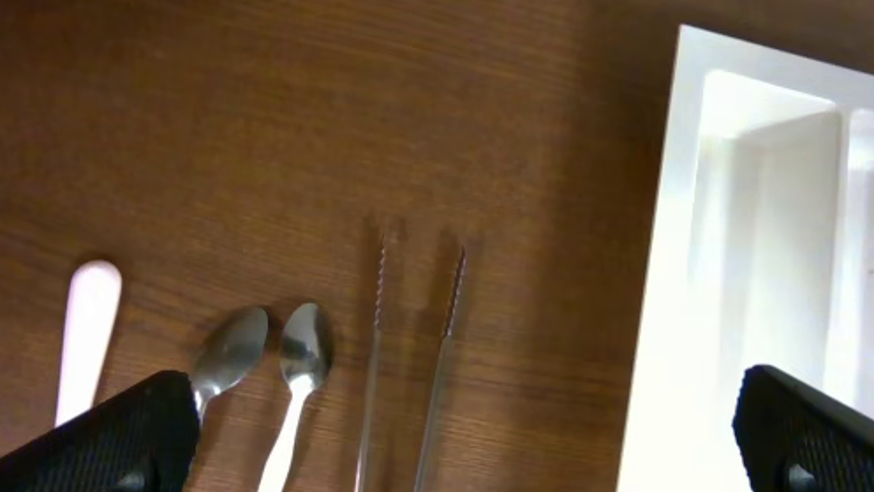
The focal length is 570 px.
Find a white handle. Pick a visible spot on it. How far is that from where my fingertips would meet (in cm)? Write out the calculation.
Where the fingertips would meet: pixel (465, 399), depth ≈ 9.5 cm
White handle: pixel (94, 284), depth ≈ 27.1 cm
Forward = object depth - fingertip depth = 27.1 - 9.5 = 17.6 cm
Right of the fingertips ≈ -17.9 cm
Down from the fingertips ≈ 0.8 cm
Straight-line distance = sqrt(forward^2 + right^2 + down^2) = sqrt(17.6^2 + (-17.9)^2 + 0.8^2) = 25.1 cm
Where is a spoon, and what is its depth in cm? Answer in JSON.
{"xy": [228, 360], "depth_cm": 26.5}
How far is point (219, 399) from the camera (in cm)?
27.2
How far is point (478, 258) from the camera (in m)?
0.300
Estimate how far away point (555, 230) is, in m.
0.308
